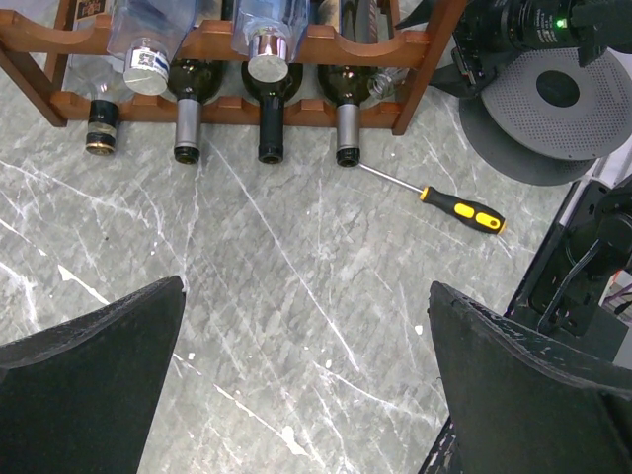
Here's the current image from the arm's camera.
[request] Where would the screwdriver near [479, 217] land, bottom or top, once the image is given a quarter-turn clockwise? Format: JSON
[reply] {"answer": "bottom"}
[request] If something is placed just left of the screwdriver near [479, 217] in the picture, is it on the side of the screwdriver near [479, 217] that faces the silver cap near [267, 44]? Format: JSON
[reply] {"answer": "yes"}
